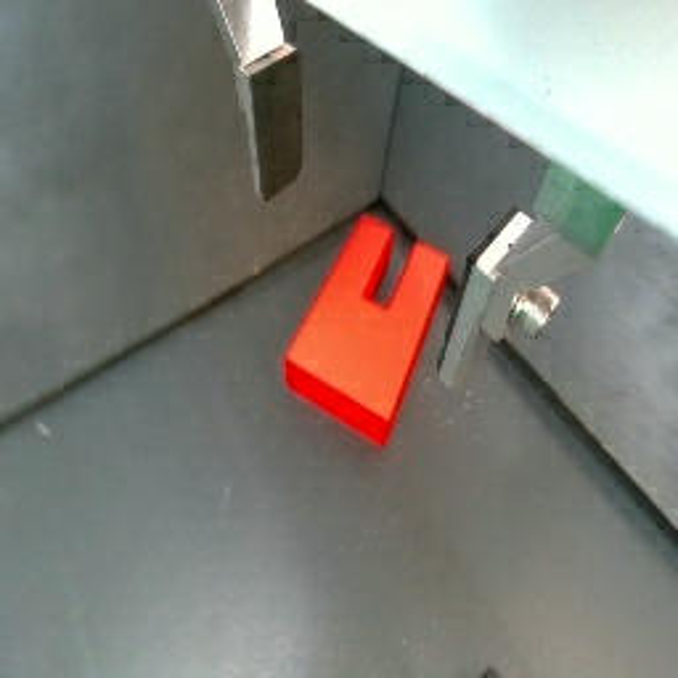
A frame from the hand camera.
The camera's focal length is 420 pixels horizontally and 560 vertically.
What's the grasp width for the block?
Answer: about 6.3 cm
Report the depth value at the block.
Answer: about 23.6 cm
